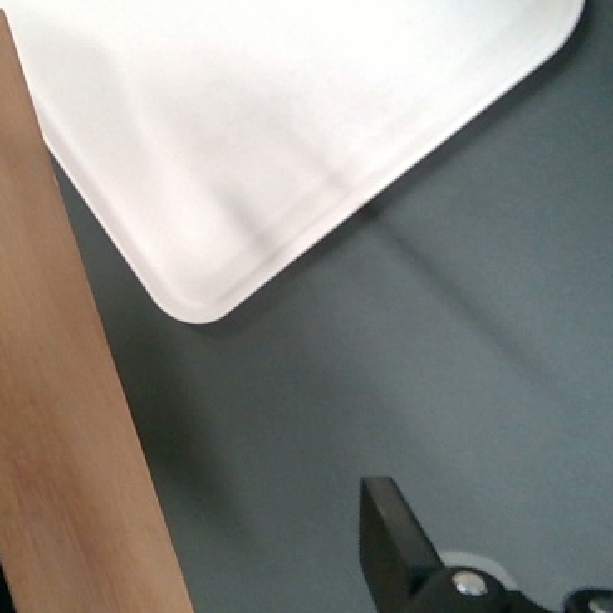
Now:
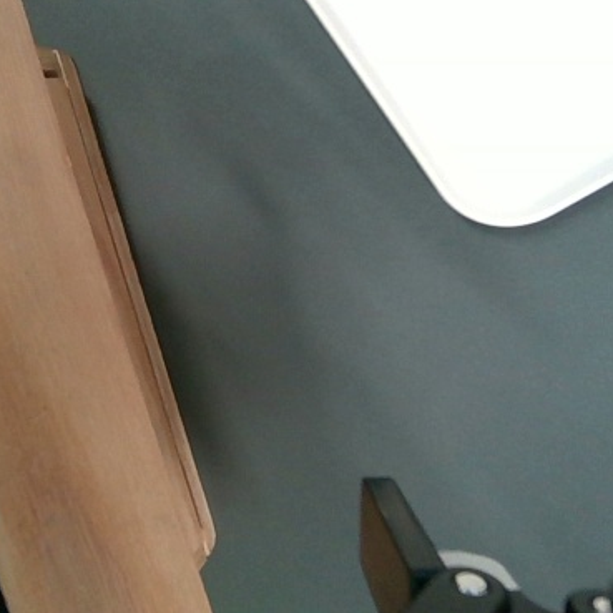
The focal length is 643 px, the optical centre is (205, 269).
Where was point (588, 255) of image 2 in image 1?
[263, 346]
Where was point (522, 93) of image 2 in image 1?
[200, 221]
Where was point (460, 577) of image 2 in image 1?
on the gripper
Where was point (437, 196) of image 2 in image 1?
[157, 302]
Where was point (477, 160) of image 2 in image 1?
[178, 273]
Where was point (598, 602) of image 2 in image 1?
on the gripper
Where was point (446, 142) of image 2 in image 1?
[156, 259]
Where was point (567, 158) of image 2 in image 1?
[236, 270]
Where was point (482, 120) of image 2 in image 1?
[177, 242]
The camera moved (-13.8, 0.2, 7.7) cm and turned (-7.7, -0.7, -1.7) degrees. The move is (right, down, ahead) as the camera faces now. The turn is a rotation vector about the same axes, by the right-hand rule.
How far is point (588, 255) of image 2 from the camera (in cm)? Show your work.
In image 1: (263, 346)
Lens distortion: small
Without the rotation = (263, 346) rotated by (7.7, 0.7, 1.7) degrees = (269, 261)
Disparity in x = 269 - 588 = -319 px
Pixels from centre = 269 - 205 = 64 px
Depth = (focal length · move right - pixels from centre · move ahead) / disparity = (643 · (-13.8) - 64 · 7.7) / (-319) = (-8873.4 - 492.8) / (-319) = -9366.2 / (-319) = 29.4 cm
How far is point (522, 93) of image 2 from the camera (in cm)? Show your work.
In image 1: (200, 221)
Lens distortion: small
Without the rotation = (200, 221) rotated by (7.7, 0.7, 1.7) degrees = (211, 133)
Disparity in x = 211 - 522 = -311 px
Pixels from centre = 211 - 205 = 6 px
Depth = (focal length · move right - pixels from centre · move ahead) / disparity = (643 · (-13.8) - 6 · 7.7) / (-311) = (-8873.4 - 46.2) / (-311) = -8919.6 / (-311) = 28.7 cm
